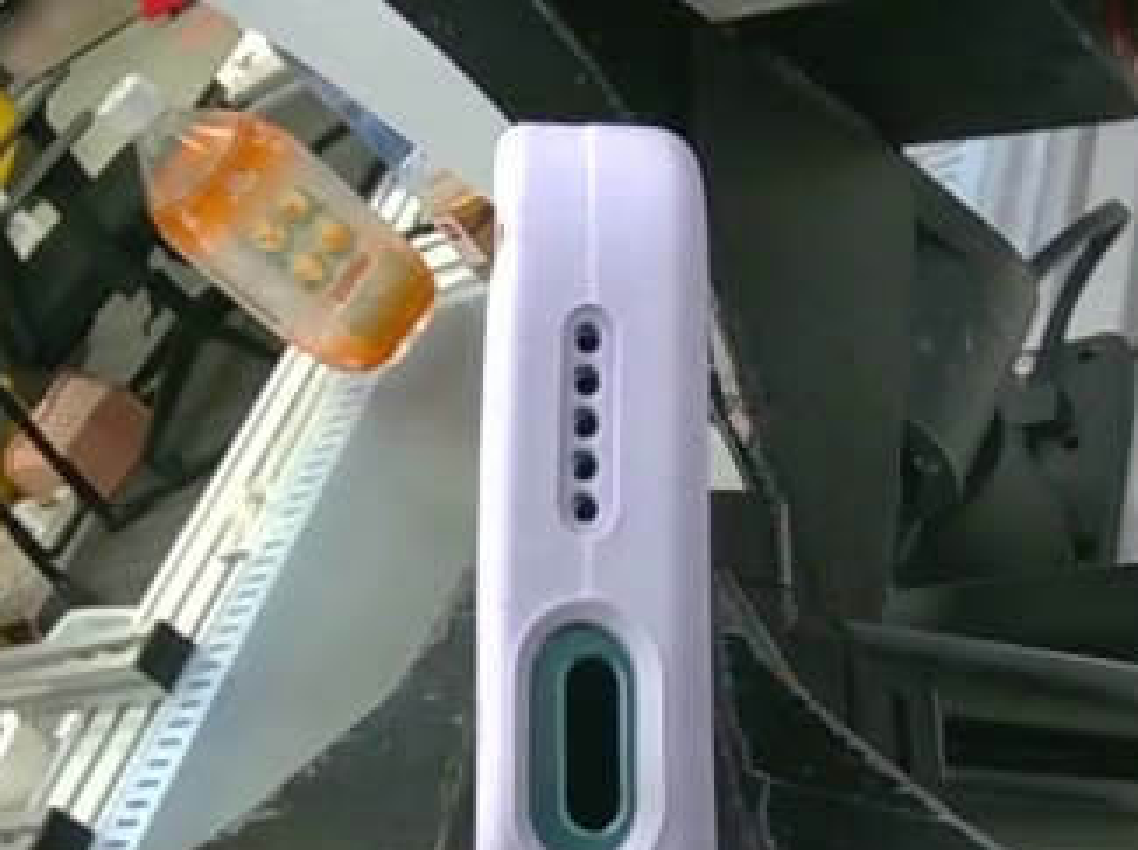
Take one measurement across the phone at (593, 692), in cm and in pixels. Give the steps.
Physical size: about 1.3 cm
Edge pixels: (476, 695), (711, 690)
Size in the image = sqrt((711 - 476)^2 + (695 - 690)^2) = 235 px
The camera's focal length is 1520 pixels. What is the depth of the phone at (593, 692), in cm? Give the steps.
Distance = focal length * physical size / size in the image = 1520 * 1.3 / 235 = 8.4 cm
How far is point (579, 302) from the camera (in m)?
0.092
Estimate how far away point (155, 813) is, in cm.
70.1
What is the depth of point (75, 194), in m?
2.820
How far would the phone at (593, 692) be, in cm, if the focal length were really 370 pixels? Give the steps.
Distance = focal length * physical size / size in the image = 370 * 1.3 / 235 = 2.0 cm
